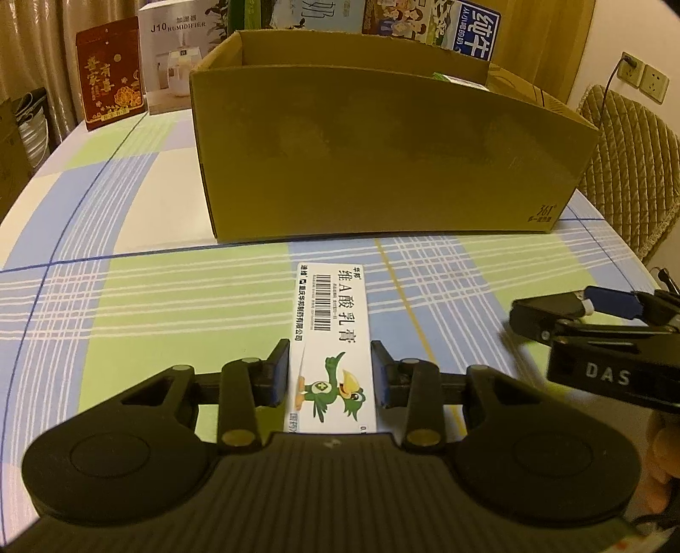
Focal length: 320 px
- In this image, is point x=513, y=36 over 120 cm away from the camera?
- No.
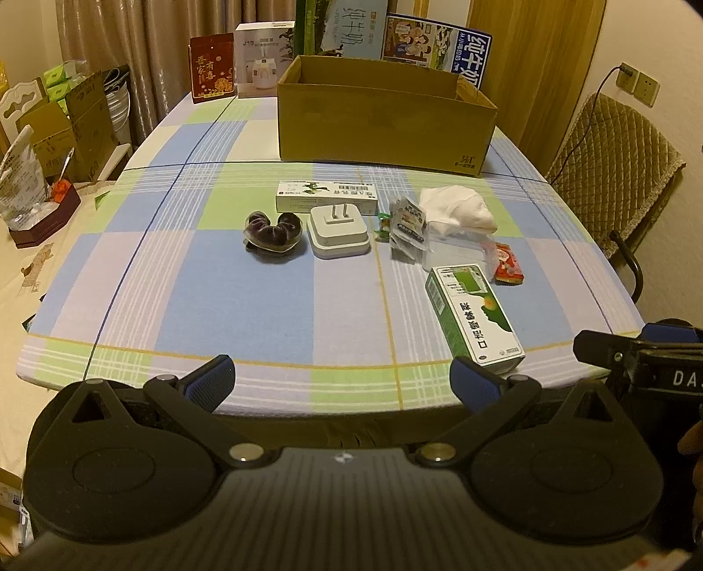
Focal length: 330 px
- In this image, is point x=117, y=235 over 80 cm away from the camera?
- No.
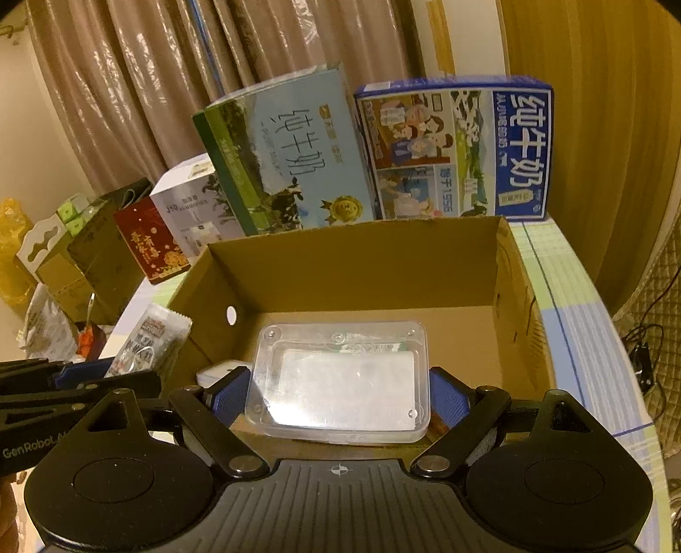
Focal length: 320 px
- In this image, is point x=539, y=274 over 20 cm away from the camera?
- Yes.
